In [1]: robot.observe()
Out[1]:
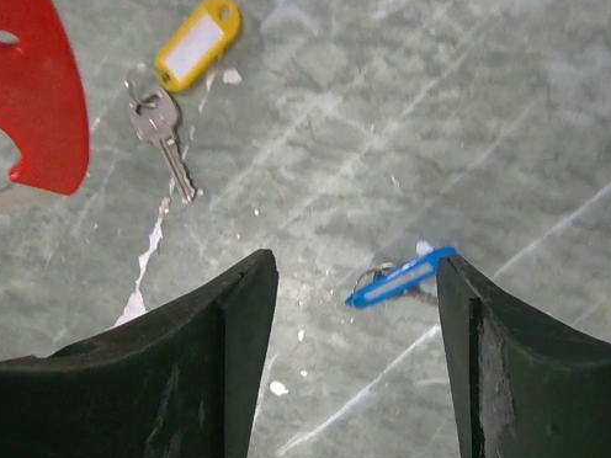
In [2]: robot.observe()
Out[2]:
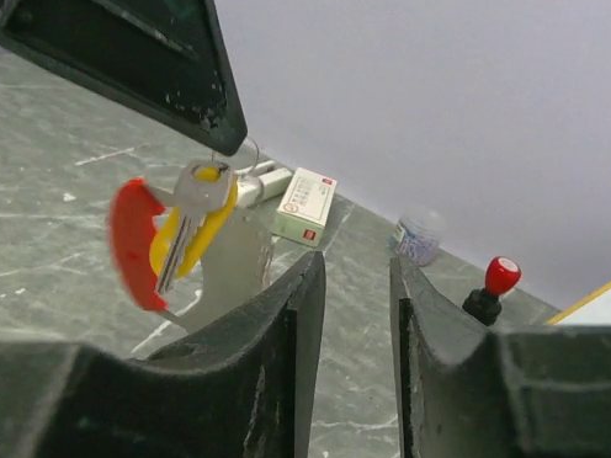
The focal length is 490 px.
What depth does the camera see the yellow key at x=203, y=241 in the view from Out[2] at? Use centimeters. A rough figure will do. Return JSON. {"value_cm": 17}
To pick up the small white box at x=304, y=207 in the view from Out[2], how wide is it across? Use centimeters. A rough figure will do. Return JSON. {"value_cm": 5}
